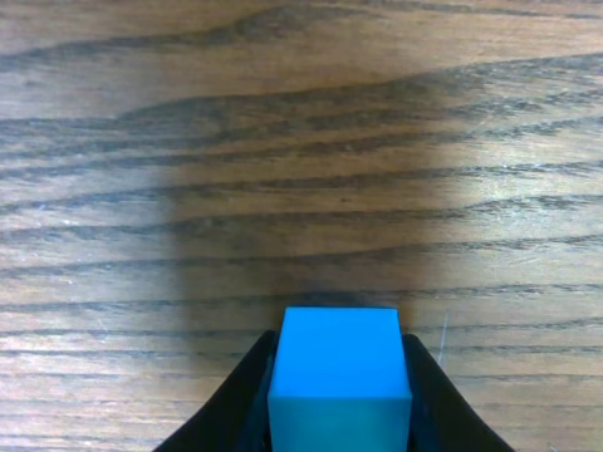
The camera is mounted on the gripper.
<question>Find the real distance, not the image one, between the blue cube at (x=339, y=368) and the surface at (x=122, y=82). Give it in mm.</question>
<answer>67mm</answer>
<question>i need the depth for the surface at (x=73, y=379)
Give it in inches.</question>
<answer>4.5in</answer>
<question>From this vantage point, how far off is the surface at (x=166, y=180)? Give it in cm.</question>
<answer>8.7cm</answer>
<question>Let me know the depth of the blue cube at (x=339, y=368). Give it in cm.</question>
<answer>7.5cm</answer>
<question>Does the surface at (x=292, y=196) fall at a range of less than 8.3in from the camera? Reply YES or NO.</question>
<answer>YES</answer>
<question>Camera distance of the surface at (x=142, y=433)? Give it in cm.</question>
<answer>12.0cm</answer>
